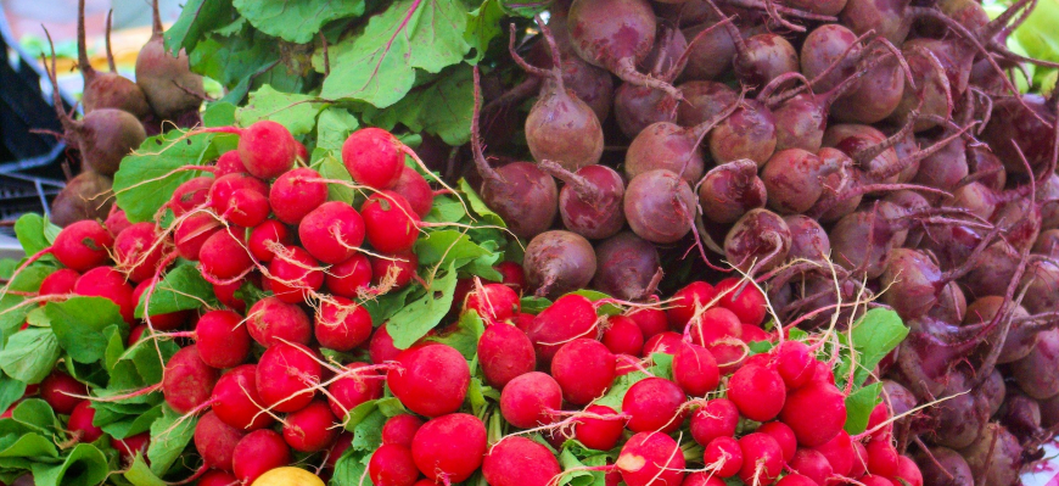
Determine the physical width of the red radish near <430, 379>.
1.4 inches

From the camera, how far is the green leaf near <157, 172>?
17.6 inches

